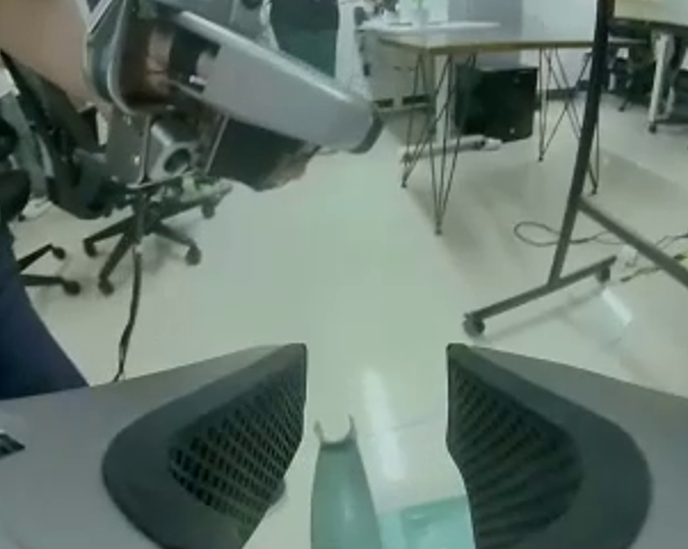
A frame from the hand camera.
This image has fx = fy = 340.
nearer to lens (the spot at (408, 440) / the spot at (309, 108))	The spot at (309, 108)
the spot at (392, 158) / the spot at (408, 440) distance	187.8 cm
camera range to the spot at (602, 266)	111.8 cm
larger camera distance the spot at (394, 371) or the spot at (396, 163)	The spot at (396, 163)
